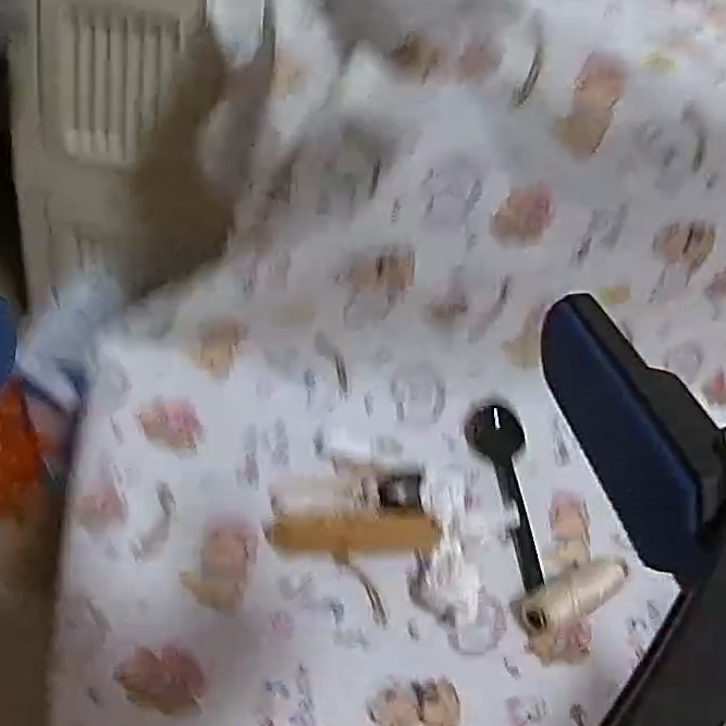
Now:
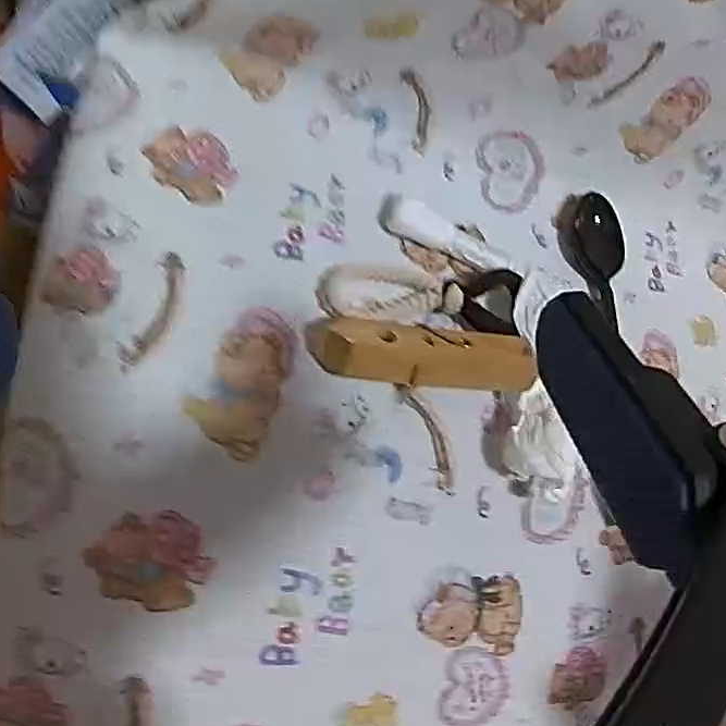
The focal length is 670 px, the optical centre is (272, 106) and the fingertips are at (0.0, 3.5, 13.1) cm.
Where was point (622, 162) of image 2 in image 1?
[509, 373]
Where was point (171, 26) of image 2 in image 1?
[148, 334]
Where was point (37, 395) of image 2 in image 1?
[78, 581]
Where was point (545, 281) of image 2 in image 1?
[455, 474]
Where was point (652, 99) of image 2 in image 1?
[520, 319]
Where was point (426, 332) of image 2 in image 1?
[351, 518]
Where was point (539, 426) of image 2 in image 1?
[448, 574]
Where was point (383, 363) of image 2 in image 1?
[319, 541]
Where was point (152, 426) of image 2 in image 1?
[159, 594]
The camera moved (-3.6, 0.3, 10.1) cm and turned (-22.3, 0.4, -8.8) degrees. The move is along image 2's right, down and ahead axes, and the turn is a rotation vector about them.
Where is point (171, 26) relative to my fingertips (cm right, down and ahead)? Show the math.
Match in image 1: (148, 334)
Lens distortion: too large to triangulate
Estimated depth ≈ 23.8 cm
Right of the camera = (x − centre x) × depth / focal length = (171 − 272) × 23.8 / 670 = -3.6 cm
Down from the camera = (y − centre y) × depth / focal length = (26 − 106) × 23.8 / 670 = -2.8 cm
From the fingertips = (right, down, depth) − fingertips = (-3.6, -2.8, 23.8) − (0.0, 3.5, 13.1) = (-3.6, -6.3, 10.7) cm
If I closed now, would that point be between the fingertips? no
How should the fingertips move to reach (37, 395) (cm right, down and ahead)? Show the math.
Match in image 1: (78, 581)
Lens distortion: too large to triangulate
Estimated depth ≈ 16.6 cm
Right of the camera ≈ -6.5 cm
Down from the camera ≈ 8.0 cm
From the fingertips = (right, down, depth) − fingertips = (-6.5, 8.0, 16.6) − (0.0, 3.5, 13.1) = (-6.5, 4.5, 3.5) cm
If I closed now, would that point be between the fingertips? no
